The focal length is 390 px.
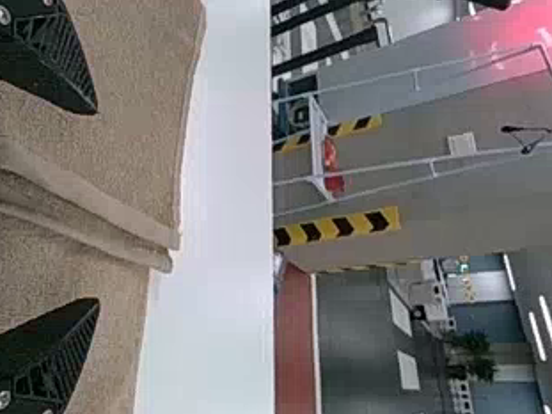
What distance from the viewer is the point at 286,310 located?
8.675 feet

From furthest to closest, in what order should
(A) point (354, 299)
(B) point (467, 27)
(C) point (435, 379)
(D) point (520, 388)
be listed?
1. (D) point (520, 388)
2. (C) point (435, 379)
3. (A) point (354, 299)
4. (B) point (467, 27)

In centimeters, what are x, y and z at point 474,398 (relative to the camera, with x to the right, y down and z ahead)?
(578.0, 560.3, 1163.7)

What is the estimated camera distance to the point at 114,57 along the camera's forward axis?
274 mm

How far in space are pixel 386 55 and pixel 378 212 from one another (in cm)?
106.8

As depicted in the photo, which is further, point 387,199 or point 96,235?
point 387,199

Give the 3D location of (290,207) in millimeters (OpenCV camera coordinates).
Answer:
(80, -1, 2317)

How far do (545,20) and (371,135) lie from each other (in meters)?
1.05

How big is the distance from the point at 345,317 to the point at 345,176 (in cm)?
202.0

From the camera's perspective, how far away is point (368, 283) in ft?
16.68

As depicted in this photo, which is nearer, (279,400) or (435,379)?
(279,400)

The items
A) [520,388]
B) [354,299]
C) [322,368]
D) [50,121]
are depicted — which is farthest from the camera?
[520,388]

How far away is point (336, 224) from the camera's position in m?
2.19

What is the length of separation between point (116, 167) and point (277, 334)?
2.38 metres

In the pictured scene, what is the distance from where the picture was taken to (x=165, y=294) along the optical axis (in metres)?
0.31

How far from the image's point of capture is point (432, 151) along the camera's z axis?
2.11 meters

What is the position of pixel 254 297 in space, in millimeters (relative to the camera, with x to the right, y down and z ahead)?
(-25, 103, 440)

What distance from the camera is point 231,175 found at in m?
0.44

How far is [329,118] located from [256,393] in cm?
224.5

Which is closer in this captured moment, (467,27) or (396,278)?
(467,27)

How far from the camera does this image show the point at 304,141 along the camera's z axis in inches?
98.23

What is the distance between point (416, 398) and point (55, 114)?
299.33 inches

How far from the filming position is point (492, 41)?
86.83 inches
